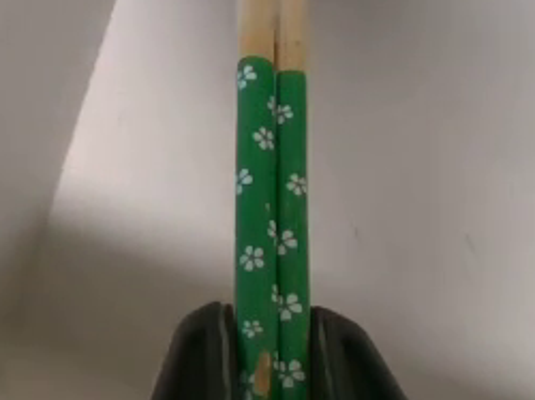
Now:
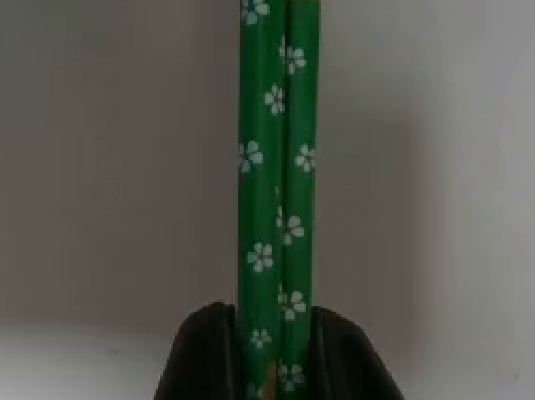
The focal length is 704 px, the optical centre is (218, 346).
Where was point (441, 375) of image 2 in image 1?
[367, 139]
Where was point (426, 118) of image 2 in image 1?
[388, 18]
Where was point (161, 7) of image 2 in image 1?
out of view
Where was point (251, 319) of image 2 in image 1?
on the gripper
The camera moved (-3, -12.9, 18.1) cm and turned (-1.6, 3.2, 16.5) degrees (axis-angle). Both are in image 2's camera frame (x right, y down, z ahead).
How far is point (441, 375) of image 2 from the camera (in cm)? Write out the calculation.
In image 1: (367, 139)
Lens distortion: small
With the camera's turn undone = (367, 139) rotated by (1.6, -3.2, -16.5) degrees = (261, 91)
Disparity in y = 91 - 375 = -284 px
Pixels from centre = 91 - 346 = -255 px
Depth = (focal length * move down - pixels from centre * move ahead) / disparity = (704 * (-12.9) - (-255) * 18.1) / (-284) = (-9081.6 - (-4615.5)) / (-284) = -4466.1 / (-284) = 15.7 cm
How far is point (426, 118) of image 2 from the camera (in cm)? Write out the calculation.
In image 1: (388, 18)
Lens distortion: small
With the camera's turn undone = (388, 18) rotated by (1.6, -3.2, -16.5) degrees = (247, -33)
Disparity in x = 247 - 426 = -179 px
Pixels from centre = 247 - 218 = 29 px
Depth = (focal length * move right - pixels from centre * move ahead) / disparity = (704 * (-3) - 29 * 18.1) / (-179) = (-2112 - 524.9) / (-179) = -2636.9 / (-179) = 14.7 cm
